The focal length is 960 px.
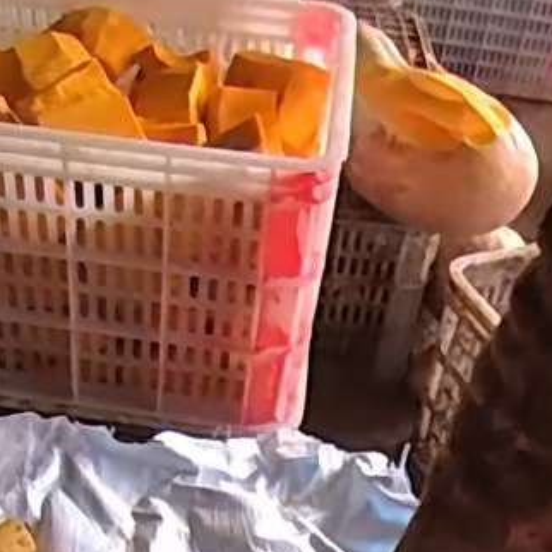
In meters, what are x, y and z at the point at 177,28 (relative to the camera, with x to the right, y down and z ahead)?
(-0.105, -0.257, 1.049)

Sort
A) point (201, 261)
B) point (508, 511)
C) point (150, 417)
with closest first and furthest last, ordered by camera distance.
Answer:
point (508, 511), point (201, 261), point (150, 417)

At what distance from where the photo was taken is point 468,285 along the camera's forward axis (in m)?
1.121

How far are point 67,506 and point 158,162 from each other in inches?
10.48

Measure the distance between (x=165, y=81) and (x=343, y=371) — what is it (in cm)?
53.1

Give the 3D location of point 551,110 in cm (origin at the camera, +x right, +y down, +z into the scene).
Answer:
(63.2, -37.2, 230.0)

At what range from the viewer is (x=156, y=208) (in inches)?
30.83

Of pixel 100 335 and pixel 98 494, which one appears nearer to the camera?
pixel 98 494

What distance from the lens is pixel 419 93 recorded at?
109.7 cm

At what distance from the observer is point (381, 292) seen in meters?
1.292

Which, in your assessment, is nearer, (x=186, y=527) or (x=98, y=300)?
(x=186, y=527)

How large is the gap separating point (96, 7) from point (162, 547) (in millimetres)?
584

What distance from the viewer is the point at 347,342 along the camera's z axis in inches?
51.62

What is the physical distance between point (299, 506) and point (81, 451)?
6.55 inches

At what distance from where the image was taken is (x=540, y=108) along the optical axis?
2.300 meters

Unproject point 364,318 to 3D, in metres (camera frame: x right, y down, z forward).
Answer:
(0.119, 0.059, 1.303)

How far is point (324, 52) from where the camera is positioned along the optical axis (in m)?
1.031

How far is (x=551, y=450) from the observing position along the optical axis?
12.55 inches

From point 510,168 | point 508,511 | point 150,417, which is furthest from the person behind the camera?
point 510,168

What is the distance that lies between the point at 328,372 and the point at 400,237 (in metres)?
0.212

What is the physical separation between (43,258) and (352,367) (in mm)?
613

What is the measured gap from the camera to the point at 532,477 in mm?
318

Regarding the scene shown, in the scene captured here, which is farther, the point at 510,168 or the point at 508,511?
the point at 510,168
